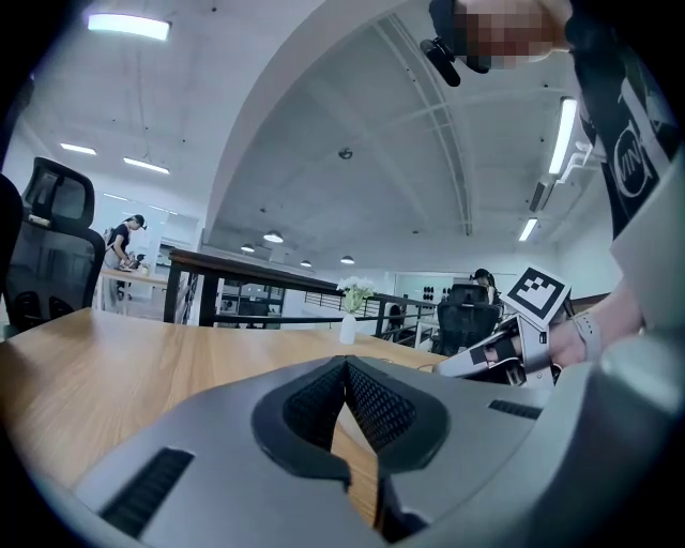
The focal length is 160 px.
Operator: Identify the one closer to the camera: the surface at x=362, y=228 or the surface at x=317, y=259.
Robot: surface at x=362, y=228
Operator: What's the z-distance of the surface at x=352, y=149 from the camera? Use m. Roughly is fine.
Robot: 2.5
Operator: Which one is more distant from the lens: the surface at x=459, y=221 or the surface at x=394, y=276?
Robot: surface at x=394, y=276
Operator: Less than 10 meters between the lens and the surface at x=439, y=282?
Robot: Yep
Operator: Could you estimate how far the surface at x=447, y=179 is from the camera? Use m. Roughly is fine.
Robot: 2.7
Operator: So how far is the surface at x=352, y=149 from the surface at x=447, y=179? Use m. Roughly is fine.
Robot: 2.1
